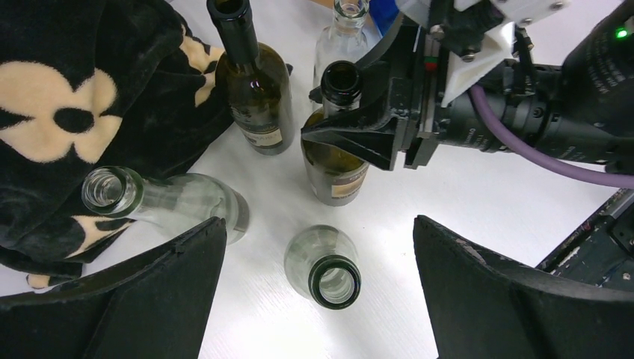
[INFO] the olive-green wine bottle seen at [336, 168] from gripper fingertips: 157mm
